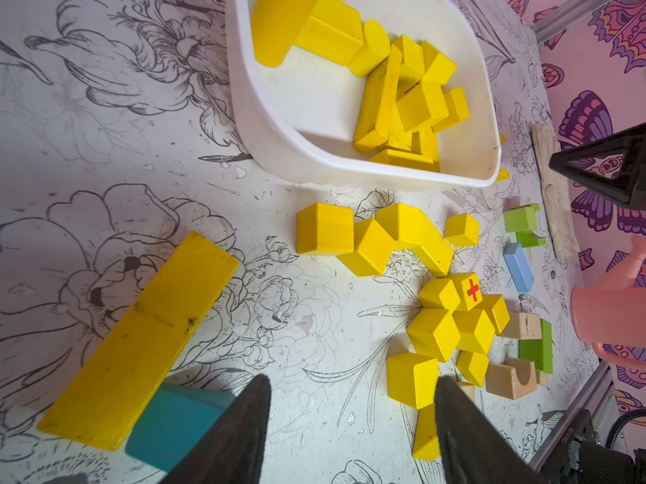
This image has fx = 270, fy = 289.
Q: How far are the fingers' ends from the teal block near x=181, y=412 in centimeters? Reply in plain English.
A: That's about 9.3 centimeters.
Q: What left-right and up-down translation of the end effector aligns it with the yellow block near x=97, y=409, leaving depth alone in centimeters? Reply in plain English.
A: 10.7 centimeters left and 2.3 centimeters down should do it.
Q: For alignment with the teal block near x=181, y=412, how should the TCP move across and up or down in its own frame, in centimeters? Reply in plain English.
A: In the gripper's frame, pointing the fingers straight at the teal block near x=181, y=412 calls for a shift of 8.2 centimeters left and 4.0 centimeters down.
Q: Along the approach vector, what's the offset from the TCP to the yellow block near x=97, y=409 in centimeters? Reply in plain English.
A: That'd be 0.8 centimeters.
